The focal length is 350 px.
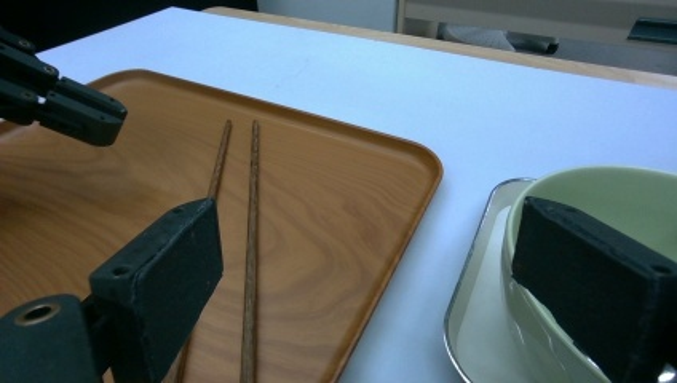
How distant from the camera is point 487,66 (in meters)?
0.396

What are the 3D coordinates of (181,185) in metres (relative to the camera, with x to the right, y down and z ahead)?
(-0.116, -0.004, 0.257)

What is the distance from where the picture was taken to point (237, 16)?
613 mm

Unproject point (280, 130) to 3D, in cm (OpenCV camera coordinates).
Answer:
(-5.1, -5.4, 30.8)

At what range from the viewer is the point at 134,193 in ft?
0.825

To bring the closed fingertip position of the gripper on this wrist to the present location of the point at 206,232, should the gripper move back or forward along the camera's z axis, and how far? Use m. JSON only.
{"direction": "back", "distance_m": 0.027}

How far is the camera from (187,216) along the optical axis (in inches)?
3.23

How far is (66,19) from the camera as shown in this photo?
94.6 cm

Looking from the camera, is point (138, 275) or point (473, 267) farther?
point (473, 267)

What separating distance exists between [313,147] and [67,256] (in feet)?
0.593

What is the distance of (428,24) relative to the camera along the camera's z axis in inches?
65.33

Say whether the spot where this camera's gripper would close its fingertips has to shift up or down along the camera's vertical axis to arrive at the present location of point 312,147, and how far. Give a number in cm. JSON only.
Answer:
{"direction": "up", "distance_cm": 4.2}

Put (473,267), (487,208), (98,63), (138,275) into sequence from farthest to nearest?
(98,63) → (487,208) → (473,267) → (138,275)

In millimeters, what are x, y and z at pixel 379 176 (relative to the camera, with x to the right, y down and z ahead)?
(31, -11, 257)

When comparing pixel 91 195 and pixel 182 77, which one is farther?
pixel 182 77

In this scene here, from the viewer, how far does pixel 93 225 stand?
0.754ft

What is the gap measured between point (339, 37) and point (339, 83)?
14.3 cm

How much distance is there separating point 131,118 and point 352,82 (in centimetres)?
22.4

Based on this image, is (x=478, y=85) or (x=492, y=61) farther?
(x=492, y=61)

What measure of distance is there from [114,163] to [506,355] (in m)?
0.303

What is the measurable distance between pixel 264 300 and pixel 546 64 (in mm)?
452

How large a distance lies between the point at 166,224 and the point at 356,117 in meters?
0.263

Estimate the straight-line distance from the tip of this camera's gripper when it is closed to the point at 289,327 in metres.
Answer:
0.094

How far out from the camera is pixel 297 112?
1.018 ft

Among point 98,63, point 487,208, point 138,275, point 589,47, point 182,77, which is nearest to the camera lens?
point 138,275

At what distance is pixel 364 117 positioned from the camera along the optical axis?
1.060ft

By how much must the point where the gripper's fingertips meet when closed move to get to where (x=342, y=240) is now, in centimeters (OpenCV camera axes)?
(-0.6, 2.4, 10.2)
